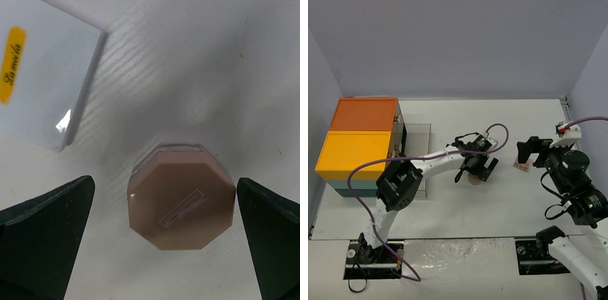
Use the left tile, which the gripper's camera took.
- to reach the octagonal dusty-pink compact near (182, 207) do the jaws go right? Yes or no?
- Yes
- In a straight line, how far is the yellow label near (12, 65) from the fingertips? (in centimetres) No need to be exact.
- The fingertips are 11 cm from the yellow label near (12, 65).
